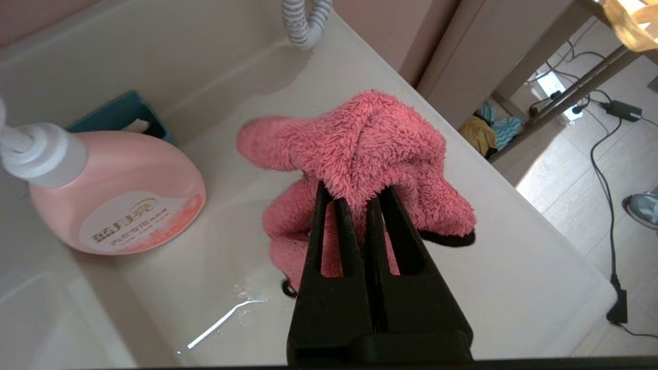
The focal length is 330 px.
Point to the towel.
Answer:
[360,149]

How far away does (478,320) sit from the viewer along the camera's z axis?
0.32 m

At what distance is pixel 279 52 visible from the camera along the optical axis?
0.42 meters

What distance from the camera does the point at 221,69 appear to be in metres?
0.39

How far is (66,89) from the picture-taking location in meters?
0.29

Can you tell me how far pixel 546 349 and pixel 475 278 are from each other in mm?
89

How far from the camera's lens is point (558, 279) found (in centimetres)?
33.4

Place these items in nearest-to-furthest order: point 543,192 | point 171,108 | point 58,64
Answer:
point 58,64 < point 171,108 < point 543,192

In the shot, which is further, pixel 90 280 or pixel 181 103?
pixel 181 103

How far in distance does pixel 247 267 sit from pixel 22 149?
20.1cm

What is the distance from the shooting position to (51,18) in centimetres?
25.6

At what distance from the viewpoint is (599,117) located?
1.36 meters

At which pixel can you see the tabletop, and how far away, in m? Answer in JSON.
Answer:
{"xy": [514, 257], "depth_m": 0.340}

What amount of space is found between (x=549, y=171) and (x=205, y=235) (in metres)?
1.36

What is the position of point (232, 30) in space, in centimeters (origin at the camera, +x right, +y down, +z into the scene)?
(-10.9, -17.2, 36.4)

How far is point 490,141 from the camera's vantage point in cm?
119.9

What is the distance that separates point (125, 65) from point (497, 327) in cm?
43.8

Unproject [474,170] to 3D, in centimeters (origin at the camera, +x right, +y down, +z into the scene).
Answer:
(16.0, -1.8, 36.8)

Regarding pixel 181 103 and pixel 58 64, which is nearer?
pixel 58 64
